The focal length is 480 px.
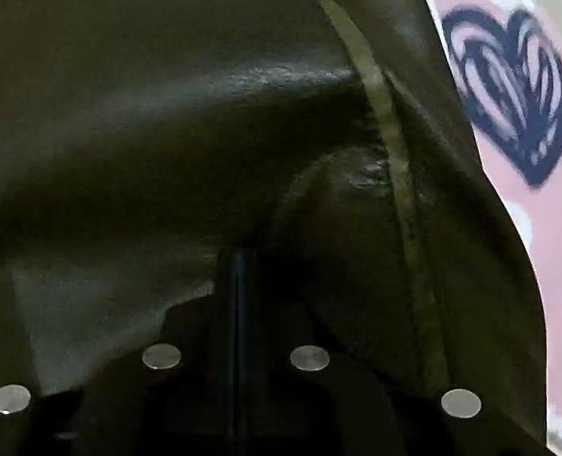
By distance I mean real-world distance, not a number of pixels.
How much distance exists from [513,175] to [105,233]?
0.788ft

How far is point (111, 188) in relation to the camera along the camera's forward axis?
12.5 cm

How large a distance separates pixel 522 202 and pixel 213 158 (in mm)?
222

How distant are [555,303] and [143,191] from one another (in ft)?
0.846

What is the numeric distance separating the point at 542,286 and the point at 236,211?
0.749 ft

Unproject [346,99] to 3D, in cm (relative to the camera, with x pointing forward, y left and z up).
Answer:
(12.0, -1.7, 3.2)

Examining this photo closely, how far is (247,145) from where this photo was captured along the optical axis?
12.1 cm

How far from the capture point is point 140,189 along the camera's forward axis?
0.124m

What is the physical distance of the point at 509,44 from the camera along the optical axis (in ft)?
0.930

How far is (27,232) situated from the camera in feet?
0.416

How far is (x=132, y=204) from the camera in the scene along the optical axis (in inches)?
4.92

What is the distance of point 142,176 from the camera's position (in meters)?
0.124

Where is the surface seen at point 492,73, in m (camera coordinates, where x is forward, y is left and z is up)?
(0.278, -0.138, 0.094)

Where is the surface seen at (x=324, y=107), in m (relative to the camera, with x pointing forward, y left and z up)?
(0.120, -0.011, 0.030)

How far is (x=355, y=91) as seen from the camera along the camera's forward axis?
11.9cm

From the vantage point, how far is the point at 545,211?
0.270 metres
